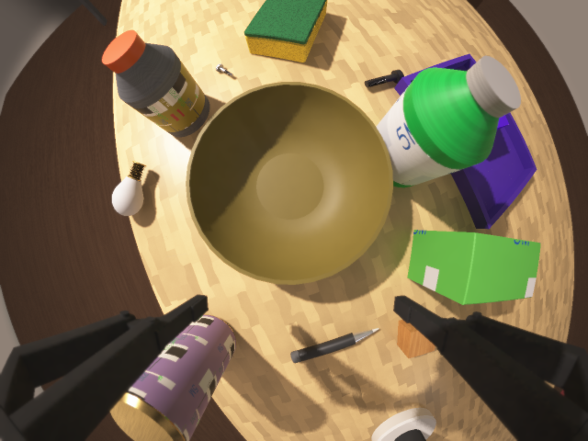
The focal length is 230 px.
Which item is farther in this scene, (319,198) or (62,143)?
(62,143)

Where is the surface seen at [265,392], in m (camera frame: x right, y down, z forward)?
(-0.031, 0.188, 0.199)

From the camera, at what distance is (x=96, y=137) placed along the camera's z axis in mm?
1161

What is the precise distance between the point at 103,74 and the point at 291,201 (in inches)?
88.65

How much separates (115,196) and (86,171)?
1704 millimetres

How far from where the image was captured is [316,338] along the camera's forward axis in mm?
199

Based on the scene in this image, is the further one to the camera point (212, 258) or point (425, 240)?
point (212, 258)

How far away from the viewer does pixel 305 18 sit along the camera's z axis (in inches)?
6.59

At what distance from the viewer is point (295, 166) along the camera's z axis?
19.7cm

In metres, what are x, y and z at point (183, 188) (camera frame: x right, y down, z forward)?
(-0.108, -0.031, 0.203)

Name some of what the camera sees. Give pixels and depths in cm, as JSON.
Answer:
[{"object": "bottle", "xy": [446, 120], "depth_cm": 9.3}, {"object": "bulb", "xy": [130, 192], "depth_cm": 17.5}, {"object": "bowl", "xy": [289, 183], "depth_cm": 19.7}, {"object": "marker", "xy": [329, 345], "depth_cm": 18.8}, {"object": "block", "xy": [412, 341], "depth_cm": 16.8}, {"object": "box", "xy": [474, 265], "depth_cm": 11.1}]

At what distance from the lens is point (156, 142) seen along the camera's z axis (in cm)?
20.4

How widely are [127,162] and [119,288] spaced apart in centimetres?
142.6

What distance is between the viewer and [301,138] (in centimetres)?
19.3

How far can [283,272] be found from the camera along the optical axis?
160 millimetres

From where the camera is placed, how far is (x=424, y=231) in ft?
0.585

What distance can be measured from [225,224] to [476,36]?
47.2 centimetres

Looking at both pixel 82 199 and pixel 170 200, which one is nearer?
pixel 170 200
